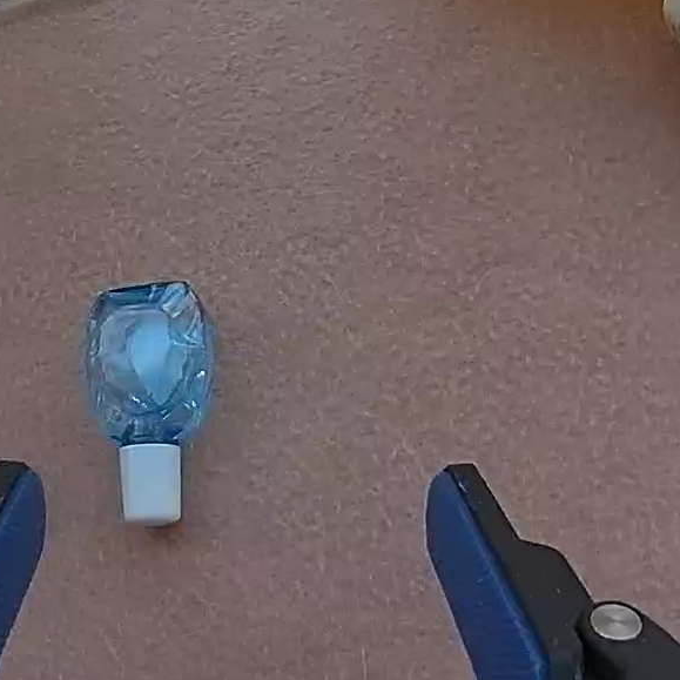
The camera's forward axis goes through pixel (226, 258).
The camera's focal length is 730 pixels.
Input: Give three numbers, x, y, z, in centimetres: the position of the bottle relative to the camera, with axes x right, y down, z forward.
Output: (-1.8, 2.1, 16.2)
